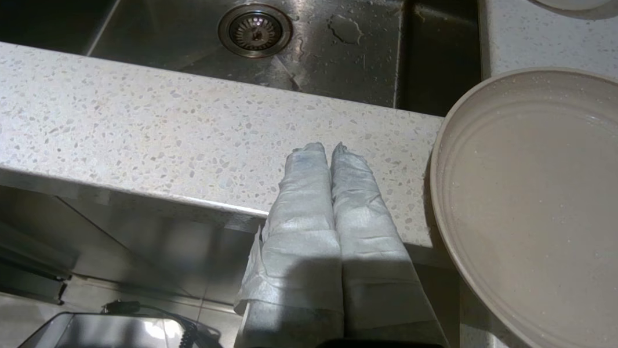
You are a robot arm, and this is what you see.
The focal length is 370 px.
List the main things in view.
Sink, drain, speckled counter, round beige dish, wrapped gripper fingers

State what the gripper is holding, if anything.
Nothing

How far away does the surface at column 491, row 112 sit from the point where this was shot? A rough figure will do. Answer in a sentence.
The camera sees the surface at column 491, row 112 at a depth of 11 inches.

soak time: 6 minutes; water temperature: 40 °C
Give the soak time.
6 minutes

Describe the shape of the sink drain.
The sink drain is round.

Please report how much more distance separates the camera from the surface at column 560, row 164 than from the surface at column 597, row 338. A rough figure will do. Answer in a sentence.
The extra depth of the surface at column 560, row 164 over the surface at column 597, row 338 is 2 inches.

